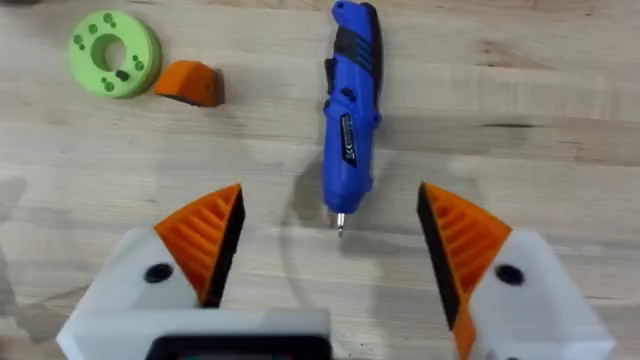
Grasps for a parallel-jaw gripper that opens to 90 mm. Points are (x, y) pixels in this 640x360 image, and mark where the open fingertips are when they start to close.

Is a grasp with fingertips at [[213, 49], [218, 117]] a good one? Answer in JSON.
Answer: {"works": false, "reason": "misses"}

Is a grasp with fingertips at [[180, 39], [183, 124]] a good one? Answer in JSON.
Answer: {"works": true}

